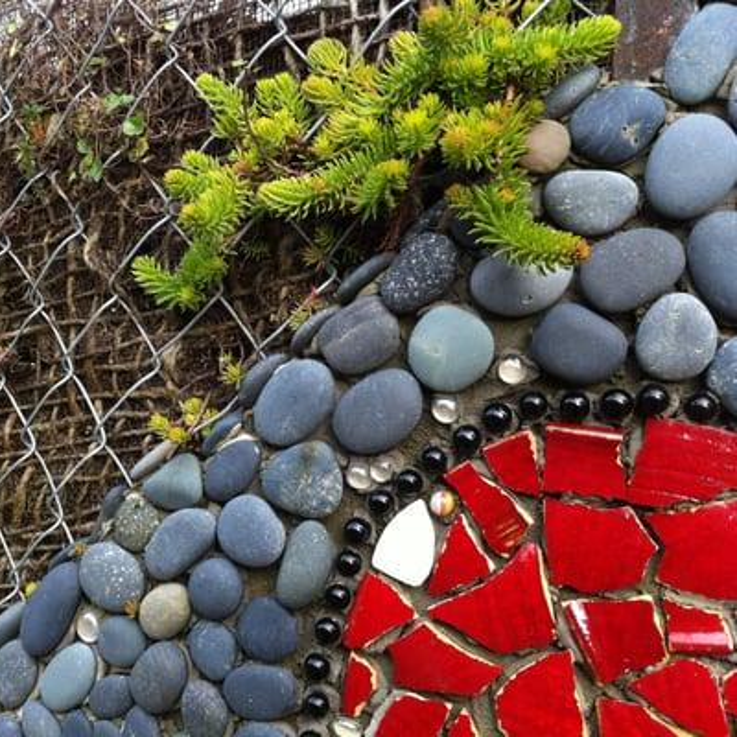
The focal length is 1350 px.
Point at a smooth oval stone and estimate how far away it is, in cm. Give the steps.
Position in the image: (632, 269)
Endpoints: (583, 292), (682, 247)
Size in the image = √((682 − 583)² + (292 − 247)²) = 109 px
Actual size ≈ 5.3 cm
Depth = focal length × actual size ÷ size in the image = 1350 × 5.3 ÷ 109 = 65.6 cm
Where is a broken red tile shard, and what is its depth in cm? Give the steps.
Position in the image: (505, 607)
Endpoints: (444, 623), (548, 590)
Size in the image = √((548 − 444)² + (623 − 590)²) = 109 px
Actual size ≈ 5.4 cm
Depth = focal length × actual size ÷ size in the image = 1350 × 5.4 ÷ 109 = 66.9 cm
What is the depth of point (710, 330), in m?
0.64
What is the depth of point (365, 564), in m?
0.71
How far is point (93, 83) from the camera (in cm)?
86.0
